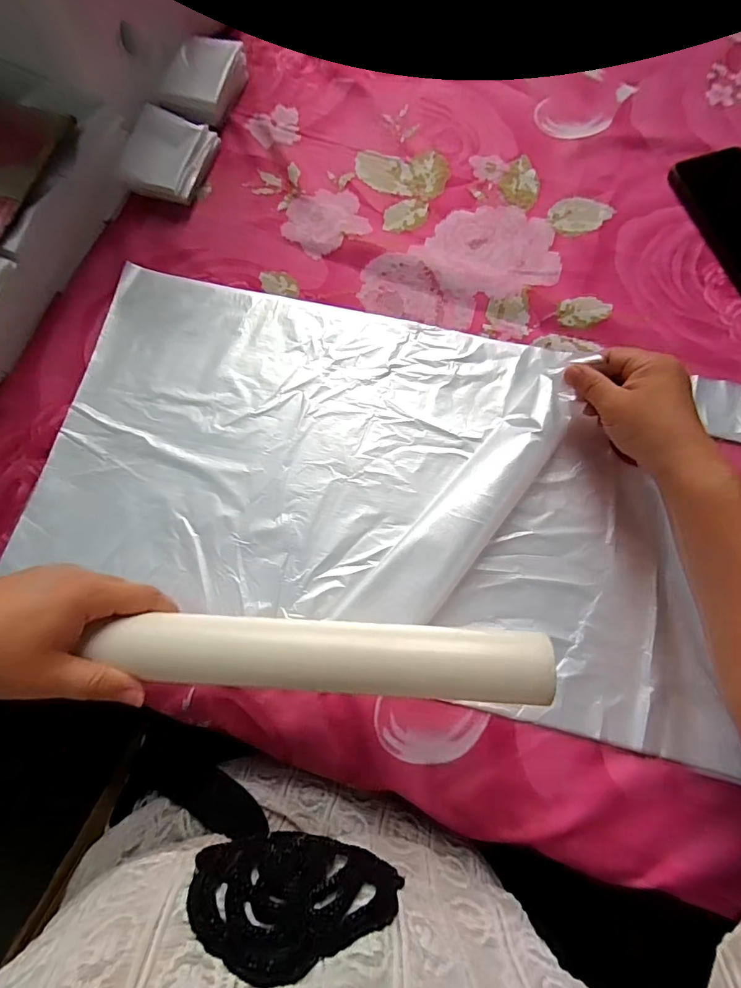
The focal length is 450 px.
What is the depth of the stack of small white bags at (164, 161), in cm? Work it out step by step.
Endpoints: (182, 118), (151, 198)
True size ~ 8.7 cm
Apparent size = sqrt((182 - 151)**2 + (198 - 118)**2) = 86 px
Distance from the camera = focal length * true size / apparent size = 450 * 8.7 / 86 = 45.5 cm
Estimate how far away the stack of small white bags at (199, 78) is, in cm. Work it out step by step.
Endpoints: (228, 39), (187, 120)
True size ~ 9.7 cm
Apparent size = sqrt((228 - 187)**2 + (120 - 39)**2) = 91 px
Distance from the camera = focal length * true size / apparent size = 450 * 9.7 / 91 = 48.0 cm
